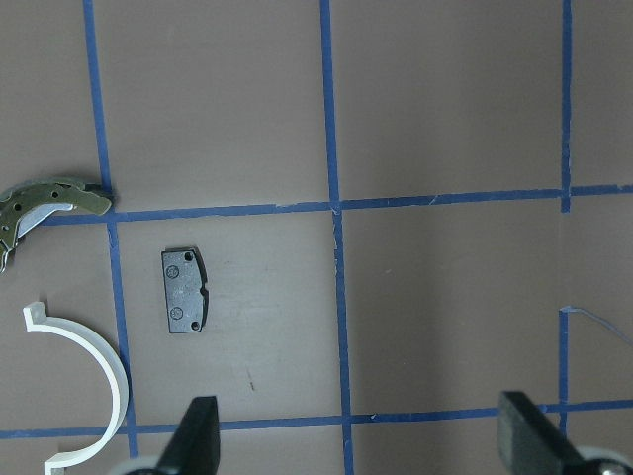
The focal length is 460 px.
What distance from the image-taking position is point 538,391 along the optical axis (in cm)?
50.6

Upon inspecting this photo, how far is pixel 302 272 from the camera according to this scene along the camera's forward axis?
0.49 m

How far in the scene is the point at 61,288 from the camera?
495 millimetres

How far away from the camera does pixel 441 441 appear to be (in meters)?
0.51

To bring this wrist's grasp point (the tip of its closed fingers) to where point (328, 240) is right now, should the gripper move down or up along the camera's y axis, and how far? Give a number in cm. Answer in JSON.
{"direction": "up", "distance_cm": 5.6}

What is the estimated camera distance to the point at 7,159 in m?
0.48

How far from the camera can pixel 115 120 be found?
0.47 meters

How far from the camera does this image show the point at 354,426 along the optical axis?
1.679ft

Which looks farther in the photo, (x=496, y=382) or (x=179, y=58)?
(x=496, y=382)

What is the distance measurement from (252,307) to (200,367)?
0.09 m

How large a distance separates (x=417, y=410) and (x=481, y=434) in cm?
7.7

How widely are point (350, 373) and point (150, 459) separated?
0.810ft

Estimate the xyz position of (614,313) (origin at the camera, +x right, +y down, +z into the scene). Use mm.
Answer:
(320, 80, 496)

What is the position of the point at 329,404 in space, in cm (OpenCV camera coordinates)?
(1.2, 18.3, 50.9)

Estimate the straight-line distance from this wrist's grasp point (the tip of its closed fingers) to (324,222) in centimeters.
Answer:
33.4

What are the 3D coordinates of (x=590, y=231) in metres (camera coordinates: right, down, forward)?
(0.288, -0.009, 0.486)

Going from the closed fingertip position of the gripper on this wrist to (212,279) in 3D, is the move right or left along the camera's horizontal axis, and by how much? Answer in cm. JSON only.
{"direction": "left", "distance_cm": 12.8}

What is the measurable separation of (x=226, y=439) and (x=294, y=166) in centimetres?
31.3

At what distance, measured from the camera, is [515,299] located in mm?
494

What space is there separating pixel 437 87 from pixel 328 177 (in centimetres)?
14.4

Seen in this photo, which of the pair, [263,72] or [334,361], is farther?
[334,361]

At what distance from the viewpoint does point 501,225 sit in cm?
48.5

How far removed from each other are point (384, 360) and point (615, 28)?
1.371ft

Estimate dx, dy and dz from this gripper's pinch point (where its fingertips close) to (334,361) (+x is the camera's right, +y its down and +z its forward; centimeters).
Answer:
(0.5, 7.7, 34.3)

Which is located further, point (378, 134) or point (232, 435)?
point (232, 435)
